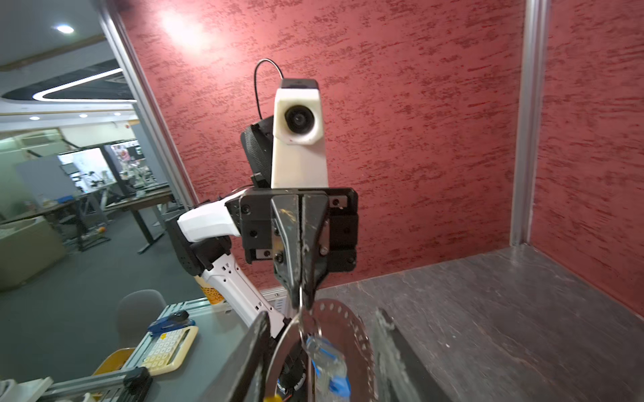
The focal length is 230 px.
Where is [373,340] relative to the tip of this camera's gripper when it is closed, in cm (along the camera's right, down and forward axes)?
(2.0, -0.4, -1.7)

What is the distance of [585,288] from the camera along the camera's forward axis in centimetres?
56.0

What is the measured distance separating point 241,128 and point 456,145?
636mm

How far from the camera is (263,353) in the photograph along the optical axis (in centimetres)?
8.3

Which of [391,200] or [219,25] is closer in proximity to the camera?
[219,25]

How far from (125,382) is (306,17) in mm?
994

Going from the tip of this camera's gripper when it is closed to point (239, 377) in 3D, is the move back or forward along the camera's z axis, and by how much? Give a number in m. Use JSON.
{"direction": "back", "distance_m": 0.030}

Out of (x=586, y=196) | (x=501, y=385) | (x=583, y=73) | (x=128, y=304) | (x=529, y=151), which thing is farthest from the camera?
(x=128, y=304)

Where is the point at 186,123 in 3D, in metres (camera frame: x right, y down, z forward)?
(-0.373, -0.190, 0.643)

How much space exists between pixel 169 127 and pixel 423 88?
28.31 inches

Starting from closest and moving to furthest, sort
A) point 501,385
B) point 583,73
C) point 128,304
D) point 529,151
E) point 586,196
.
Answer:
point 501,385 < point 583,73 < point 586,196 < point 529,151 < point 128,304

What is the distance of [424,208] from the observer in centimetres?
74.1

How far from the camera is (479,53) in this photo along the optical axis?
1.961 feet

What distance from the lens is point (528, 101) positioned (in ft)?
2.033

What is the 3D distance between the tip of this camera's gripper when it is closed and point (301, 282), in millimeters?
29

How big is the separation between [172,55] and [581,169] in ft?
3.469

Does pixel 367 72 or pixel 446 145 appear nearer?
pixel 367 72

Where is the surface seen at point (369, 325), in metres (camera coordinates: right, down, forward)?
(0.140, 0.330, 0.611)

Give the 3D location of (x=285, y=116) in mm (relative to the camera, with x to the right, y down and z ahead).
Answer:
(-23, -53, 163)

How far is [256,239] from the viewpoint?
0.200 metres

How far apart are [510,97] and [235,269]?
83.7 centimetres

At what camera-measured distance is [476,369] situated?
467mm

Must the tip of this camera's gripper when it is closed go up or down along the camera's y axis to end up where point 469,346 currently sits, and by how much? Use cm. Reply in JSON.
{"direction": "down", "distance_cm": 26.8}

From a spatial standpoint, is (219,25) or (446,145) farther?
(446,145)

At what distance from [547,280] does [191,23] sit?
1114mm

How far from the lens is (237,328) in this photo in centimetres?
70.8

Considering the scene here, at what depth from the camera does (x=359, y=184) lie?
0.710m
